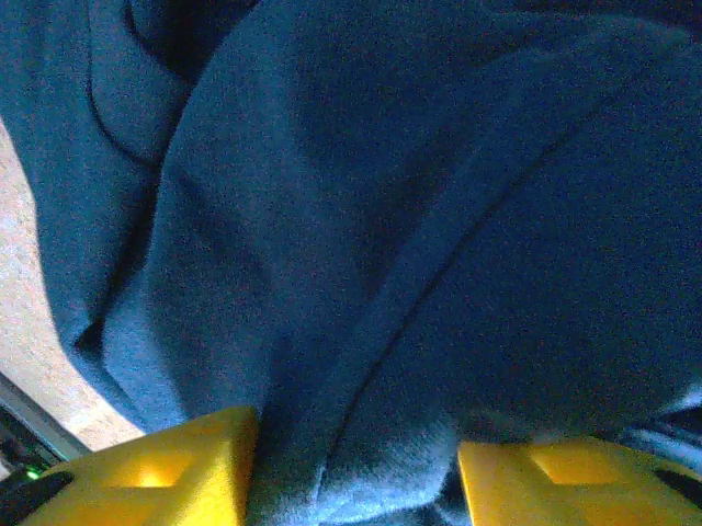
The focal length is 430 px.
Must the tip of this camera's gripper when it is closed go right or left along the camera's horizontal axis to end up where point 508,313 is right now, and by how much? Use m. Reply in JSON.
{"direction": "right", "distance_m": 0.023}

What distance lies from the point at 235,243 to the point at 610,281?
0.08 meters

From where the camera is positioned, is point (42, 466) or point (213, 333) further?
point (42, 466)

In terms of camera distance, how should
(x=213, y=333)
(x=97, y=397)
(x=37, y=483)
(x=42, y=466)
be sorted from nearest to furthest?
(x=37, y=483)
(x=213, y=333)
(x=97, y=397)
(x=42, y=466)

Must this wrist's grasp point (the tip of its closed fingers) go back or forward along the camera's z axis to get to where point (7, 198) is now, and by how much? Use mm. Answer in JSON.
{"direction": "forward", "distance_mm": 177}

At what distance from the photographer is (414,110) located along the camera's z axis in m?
0.08

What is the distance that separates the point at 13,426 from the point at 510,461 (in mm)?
507

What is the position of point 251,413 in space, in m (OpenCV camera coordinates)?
(-0.021, 0.030, 0.087)

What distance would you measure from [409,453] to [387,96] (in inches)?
2.62

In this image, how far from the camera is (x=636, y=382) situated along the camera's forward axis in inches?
2.41

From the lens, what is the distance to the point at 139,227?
5.42 inches

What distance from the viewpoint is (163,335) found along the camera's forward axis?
0.11 metres

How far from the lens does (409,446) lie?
0.07m

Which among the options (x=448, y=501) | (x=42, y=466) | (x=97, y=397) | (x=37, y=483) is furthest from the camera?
(x=42, y=466)

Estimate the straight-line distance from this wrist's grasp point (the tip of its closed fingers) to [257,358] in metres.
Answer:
0.03

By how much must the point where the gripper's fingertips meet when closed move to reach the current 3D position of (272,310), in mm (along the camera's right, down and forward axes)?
(-19, -25, 3)

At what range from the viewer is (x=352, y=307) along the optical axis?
8.2cm

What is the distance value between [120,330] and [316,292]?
0.243ft

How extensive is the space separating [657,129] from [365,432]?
0.211 ft

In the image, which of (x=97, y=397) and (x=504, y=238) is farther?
(x=97, y=397)

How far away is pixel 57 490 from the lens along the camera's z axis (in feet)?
0.19

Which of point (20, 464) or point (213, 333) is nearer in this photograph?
point (213, 333)

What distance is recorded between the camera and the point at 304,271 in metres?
0.09

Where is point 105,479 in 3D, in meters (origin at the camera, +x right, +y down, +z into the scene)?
(-0.036, 0.031, 0.063)

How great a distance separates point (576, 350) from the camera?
6.3 cm

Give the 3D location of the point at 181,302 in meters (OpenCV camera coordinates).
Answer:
(-0.044, 0.009, 0.109)
